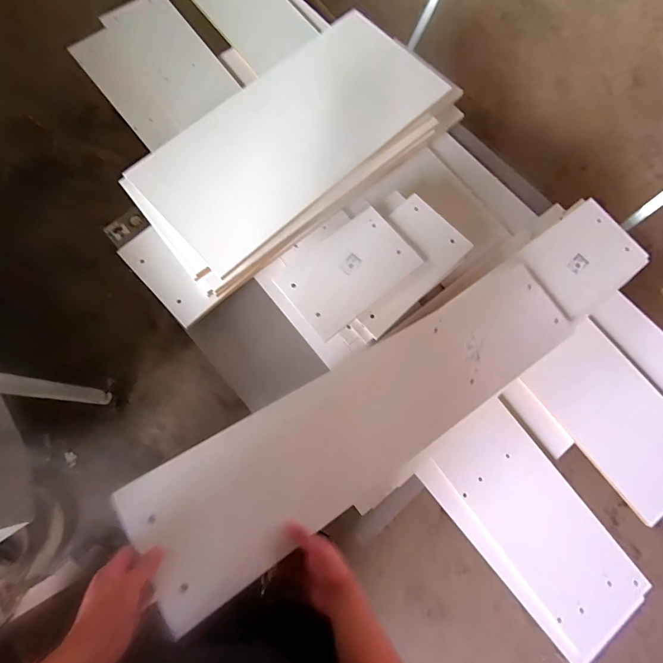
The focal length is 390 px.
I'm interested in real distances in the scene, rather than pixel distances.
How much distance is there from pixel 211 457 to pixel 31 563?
127.2cm

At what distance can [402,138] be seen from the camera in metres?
1.075

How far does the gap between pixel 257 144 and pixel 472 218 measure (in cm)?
67.9

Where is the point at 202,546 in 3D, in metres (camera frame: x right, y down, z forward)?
(-0.196, 0.325, 0.584)

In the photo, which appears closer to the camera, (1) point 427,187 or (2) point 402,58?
(2) point 402,58

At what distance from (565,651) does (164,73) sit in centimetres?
203.2

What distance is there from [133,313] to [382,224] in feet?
3.876

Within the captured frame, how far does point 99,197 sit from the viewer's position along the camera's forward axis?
1765mm

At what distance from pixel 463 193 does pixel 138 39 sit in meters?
1.215

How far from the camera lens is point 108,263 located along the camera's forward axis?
1.715m

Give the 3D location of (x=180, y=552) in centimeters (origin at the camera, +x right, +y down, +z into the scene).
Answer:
(-22.4, 32.5, 56.9)

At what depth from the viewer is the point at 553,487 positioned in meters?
1.002

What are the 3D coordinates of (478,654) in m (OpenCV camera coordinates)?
(0.495, 1.090, 1.300)

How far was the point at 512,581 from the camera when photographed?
945 millimetres

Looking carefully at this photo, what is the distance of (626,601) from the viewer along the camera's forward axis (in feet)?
3.207

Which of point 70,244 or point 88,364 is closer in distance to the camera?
point 88,364

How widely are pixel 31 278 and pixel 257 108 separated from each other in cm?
131.8

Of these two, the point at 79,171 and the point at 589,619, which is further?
the point at 79,171

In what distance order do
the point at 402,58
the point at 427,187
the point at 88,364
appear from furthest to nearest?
the point at 88,364 > the point at 427,187 > the point at 402,58

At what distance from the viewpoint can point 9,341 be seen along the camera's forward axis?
1.592 metres

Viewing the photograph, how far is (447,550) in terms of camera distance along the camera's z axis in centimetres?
134.6

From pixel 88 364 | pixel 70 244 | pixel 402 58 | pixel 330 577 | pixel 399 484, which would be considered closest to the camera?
pixel 330 577

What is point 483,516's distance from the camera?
104.5 centimetres
